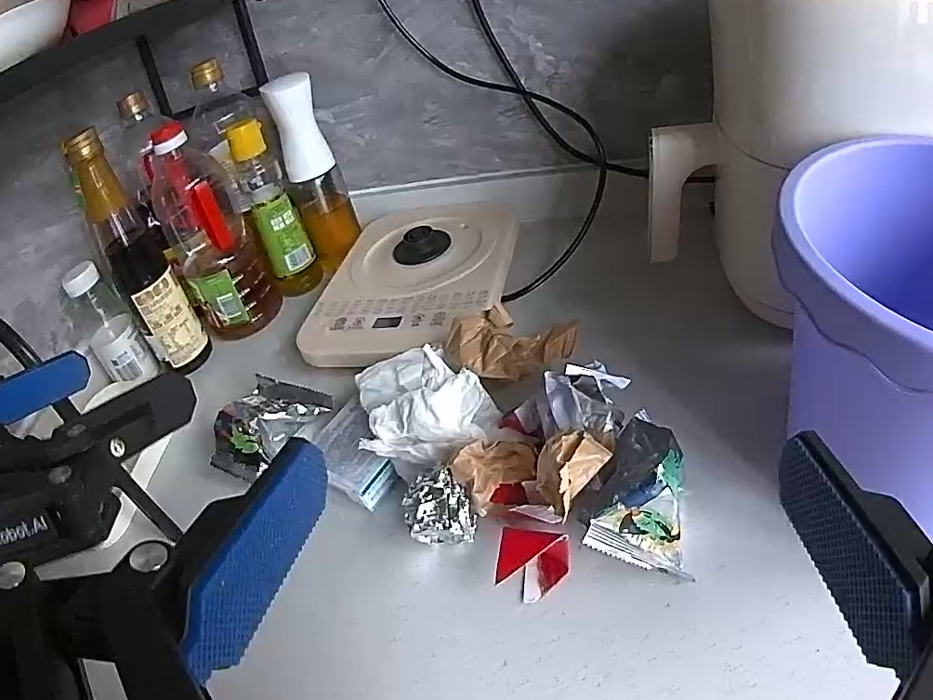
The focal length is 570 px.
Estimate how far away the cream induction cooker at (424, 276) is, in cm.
51.5
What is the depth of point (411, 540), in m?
0.31
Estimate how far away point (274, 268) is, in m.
0.54
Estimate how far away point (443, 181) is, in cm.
60.1
